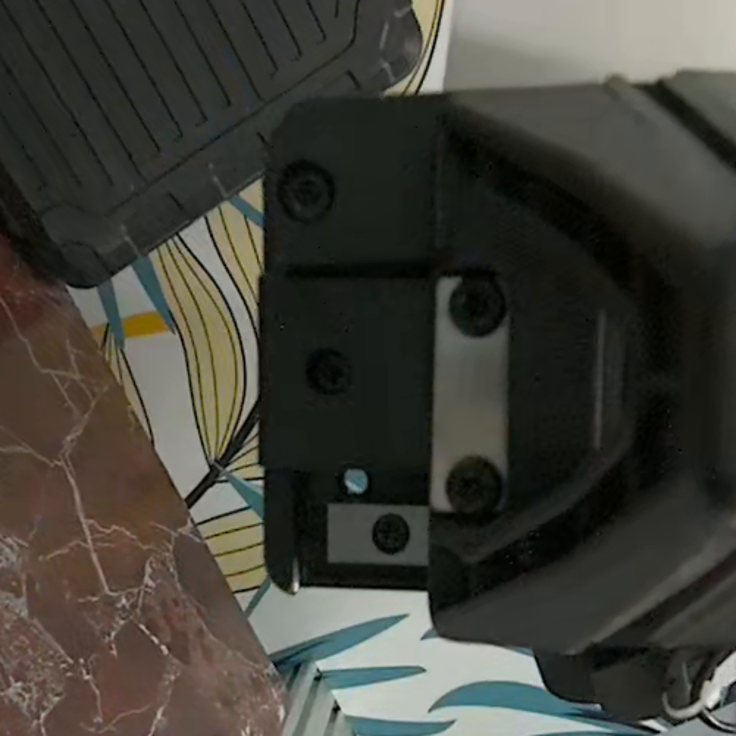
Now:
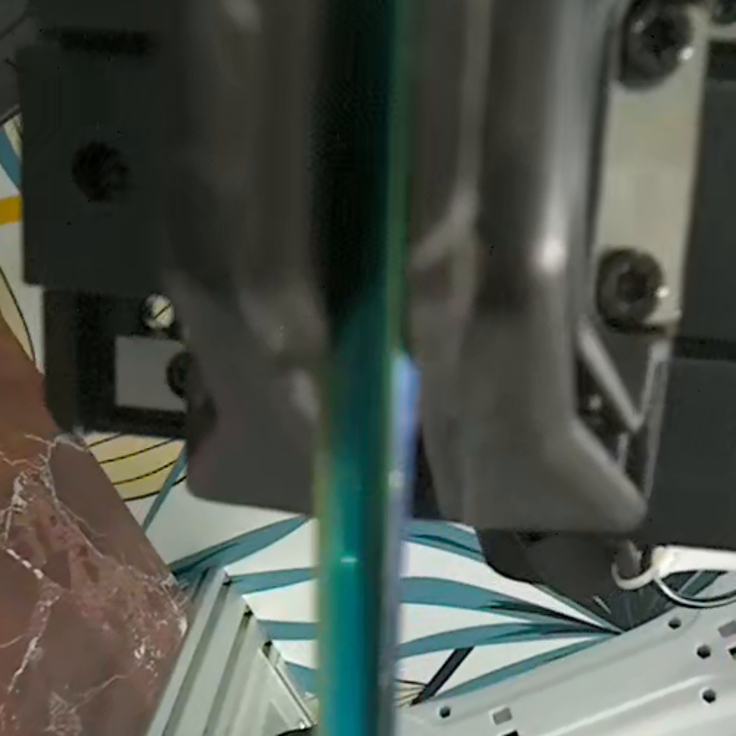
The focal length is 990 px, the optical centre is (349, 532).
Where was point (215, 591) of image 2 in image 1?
[307, 683]
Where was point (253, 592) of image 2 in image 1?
[340, 688]
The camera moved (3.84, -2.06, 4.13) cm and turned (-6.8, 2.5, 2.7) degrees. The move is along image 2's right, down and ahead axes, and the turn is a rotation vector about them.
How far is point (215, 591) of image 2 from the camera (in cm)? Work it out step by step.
In image 1: (307, 683)
Lens distortion: small, but non-square pixels can throw off triangulation
Depth by eye ≈ 76.2 cm
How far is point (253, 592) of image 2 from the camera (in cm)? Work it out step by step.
In image 1: (340, 688)
Lens distortion: small, but non-square pixels can throw off triangulation
Depth by eye ≈ 79.5 cm
